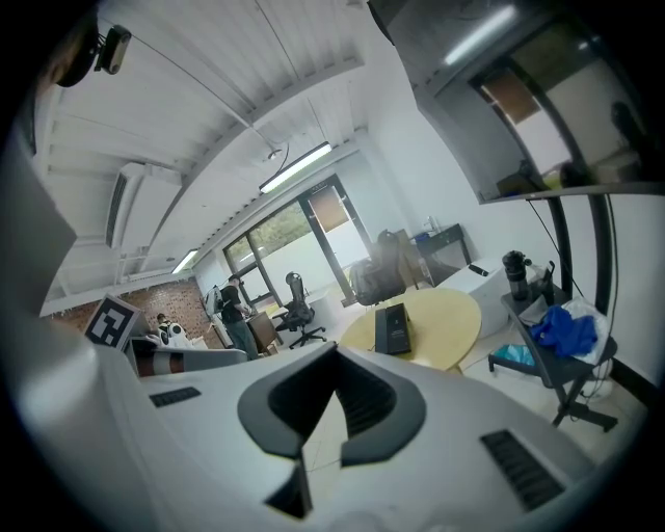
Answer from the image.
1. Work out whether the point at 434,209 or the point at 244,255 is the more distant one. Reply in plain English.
Given the point at 434,209 and the point at 244,255, the farther one from the lens is the point at 244,255.
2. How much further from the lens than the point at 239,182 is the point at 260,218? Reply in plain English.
The depth of the point at 260,218 exceeds that of the point at 239,182 by 1.05 m.
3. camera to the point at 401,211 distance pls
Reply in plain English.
The point at 401,211 sits 2.13 m from the camera.
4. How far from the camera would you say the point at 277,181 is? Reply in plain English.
The camera is separated from the point at 277,181 by 1.92 m.
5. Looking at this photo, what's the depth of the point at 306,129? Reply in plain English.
The scene depth at the point at 306,129 is 1.68 m.
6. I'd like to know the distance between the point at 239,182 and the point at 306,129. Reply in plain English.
The point at 239,182 and the point at 306,129 sit about 1.27 m from each other.
